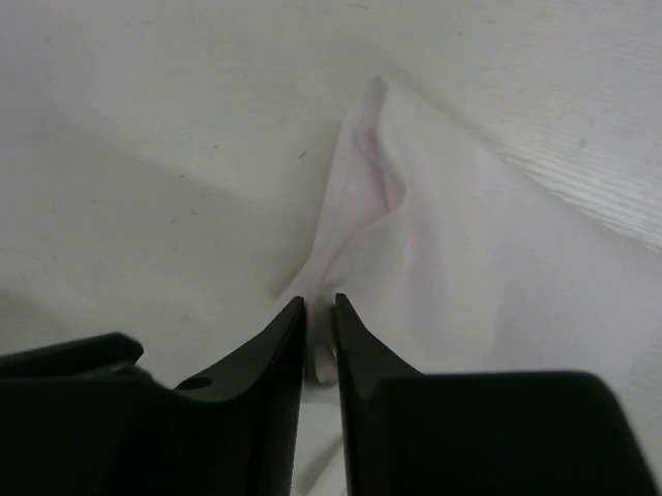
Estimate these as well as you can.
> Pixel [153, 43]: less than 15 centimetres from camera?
no
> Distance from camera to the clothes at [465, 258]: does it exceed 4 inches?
yes
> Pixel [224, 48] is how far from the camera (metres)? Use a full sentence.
The range from the camera to pixel [224, 48] is 0.242 metres.
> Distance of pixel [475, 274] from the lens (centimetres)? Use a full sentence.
The distance from the camera to pixel [475, 274] is 20.9 centimetres.
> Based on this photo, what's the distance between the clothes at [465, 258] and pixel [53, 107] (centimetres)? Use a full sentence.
Pixel [53, 107] lies at a distance from the clothes at [465, 258] of about 28.1 centimetres.
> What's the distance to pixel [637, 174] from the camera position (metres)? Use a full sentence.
Relative to the camera, pixel [637, 174] sits at a depth of 0.202 metres.
